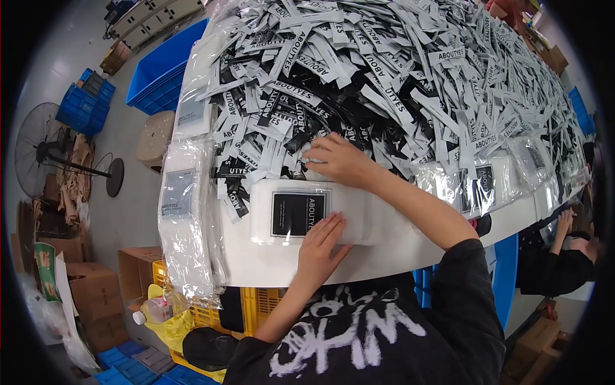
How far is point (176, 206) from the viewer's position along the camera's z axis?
0.328 m

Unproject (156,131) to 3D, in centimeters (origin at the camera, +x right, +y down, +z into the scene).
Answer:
(-79.4, -32.1, 77.8)

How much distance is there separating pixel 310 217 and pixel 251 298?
284 millimetres

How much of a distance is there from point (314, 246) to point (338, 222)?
0.062 m

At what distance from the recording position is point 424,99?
11.16 inches

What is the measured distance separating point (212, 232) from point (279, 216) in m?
0.153

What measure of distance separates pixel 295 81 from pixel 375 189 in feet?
0.795

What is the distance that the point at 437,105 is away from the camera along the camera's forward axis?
0.281 meters

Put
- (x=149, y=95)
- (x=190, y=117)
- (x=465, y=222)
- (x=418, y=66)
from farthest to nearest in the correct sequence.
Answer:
(x=149, y=95), (x=190, y=117), (x=418, y=66), (x=465, y=222)

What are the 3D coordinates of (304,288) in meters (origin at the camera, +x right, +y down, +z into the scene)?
(-0.005, 0.166, 0.315)

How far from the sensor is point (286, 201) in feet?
1.239

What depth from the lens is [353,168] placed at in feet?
1.004

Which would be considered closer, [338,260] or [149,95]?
[338,260]

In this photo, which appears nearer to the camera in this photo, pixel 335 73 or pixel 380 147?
pixel 335 73

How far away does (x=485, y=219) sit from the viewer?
13.40 inches

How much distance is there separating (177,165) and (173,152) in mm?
36

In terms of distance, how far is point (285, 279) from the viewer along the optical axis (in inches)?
15.30

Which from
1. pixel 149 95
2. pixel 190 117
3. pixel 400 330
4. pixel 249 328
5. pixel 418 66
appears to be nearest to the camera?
pixel 400 330

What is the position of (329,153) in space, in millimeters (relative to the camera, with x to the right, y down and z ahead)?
(38, -67, 329)

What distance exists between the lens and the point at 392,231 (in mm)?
354

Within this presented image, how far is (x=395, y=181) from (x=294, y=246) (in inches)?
9.34

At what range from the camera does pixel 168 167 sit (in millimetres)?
347

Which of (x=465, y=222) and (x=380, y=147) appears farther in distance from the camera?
(x=380, y=147)
